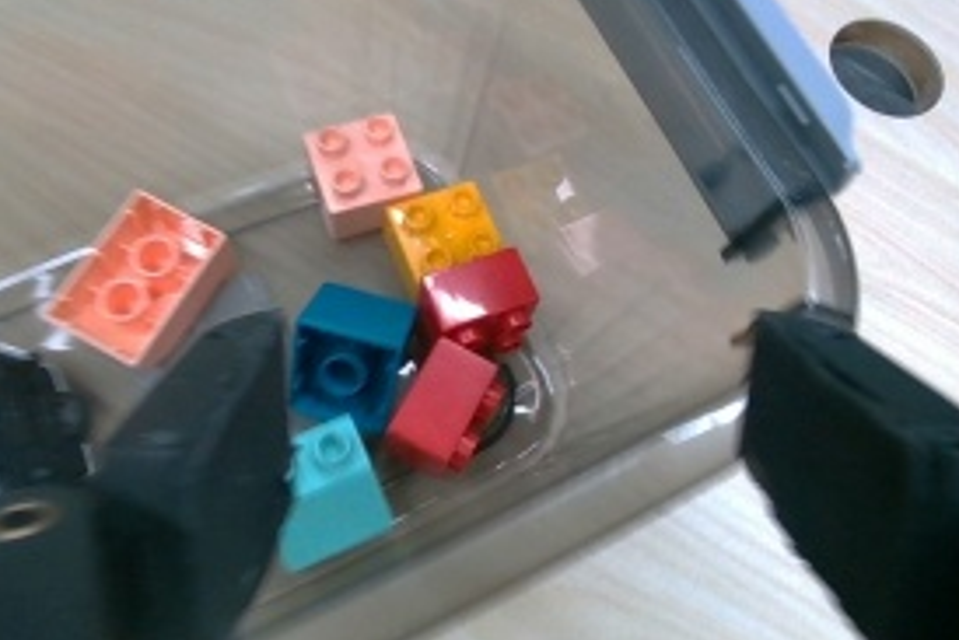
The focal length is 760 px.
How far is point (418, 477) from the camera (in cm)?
23.9
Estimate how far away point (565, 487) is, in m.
0.115
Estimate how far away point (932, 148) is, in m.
0.305
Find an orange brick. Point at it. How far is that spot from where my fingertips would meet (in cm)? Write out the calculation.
Where the fingertips would meet: at (510, 355), depth ≈ 11.2 cm
Orange brick: at (134, 295), depth ≈ 22.7 cm
Forward = object depth − fingertip depth = 22.7 − 11.2 = 11.5 cm
Right of the fingertips ≈ -10.3 cm
Down from the fingertips ≈ -1.1 cm
Straight-line distance = √(forward² + right² + down²) = √(11.5² + (-10.3)² + (-1.1)²) = 15.5 cm
